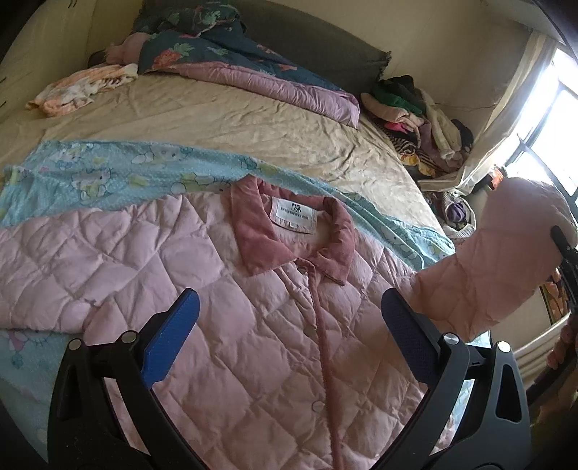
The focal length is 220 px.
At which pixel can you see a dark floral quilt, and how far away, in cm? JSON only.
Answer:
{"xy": [224, 54], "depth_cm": 79.3}

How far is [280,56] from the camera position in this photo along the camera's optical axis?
0.993 meters

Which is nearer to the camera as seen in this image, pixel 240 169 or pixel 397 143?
pixel 240 169

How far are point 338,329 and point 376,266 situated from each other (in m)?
0.163

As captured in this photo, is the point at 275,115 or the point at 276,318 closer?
the point at 276,318

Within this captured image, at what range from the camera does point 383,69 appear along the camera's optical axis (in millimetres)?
1427

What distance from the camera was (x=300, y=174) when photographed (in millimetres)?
522

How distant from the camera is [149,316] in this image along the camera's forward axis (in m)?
0.191

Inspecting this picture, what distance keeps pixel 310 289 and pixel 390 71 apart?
2.254m

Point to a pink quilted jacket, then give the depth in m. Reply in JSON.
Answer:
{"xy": [224, 307], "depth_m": 0.242}

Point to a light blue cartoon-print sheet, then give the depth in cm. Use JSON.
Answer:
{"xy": [108, 170], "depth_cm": 30.5}

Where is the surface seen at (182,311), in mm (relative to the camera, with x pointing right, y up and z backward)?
(-49, -38, -91)

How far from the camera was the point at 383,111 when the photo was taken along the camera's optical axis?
1.375 m

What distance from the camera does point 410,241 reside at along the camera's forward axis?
52.5cm

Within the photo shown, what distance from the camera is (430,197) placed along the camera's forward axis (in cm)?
142.0

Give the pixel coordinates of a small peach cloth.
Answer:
(80,87)

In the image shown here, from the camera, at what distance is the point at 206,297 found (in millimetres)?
241

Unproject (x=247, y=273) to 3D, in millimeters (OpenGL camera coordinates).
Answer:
(-54, -57, -286)

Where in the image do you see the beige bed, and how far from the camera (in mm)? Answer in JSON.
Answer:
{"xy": [234, 119], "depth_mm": 633}

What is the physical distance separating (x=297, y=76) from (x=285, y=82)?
0.367 feet

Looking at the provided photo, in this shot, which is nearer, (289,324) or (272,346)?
(272,346)

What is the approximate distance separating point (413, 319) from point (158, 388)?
22.6cm
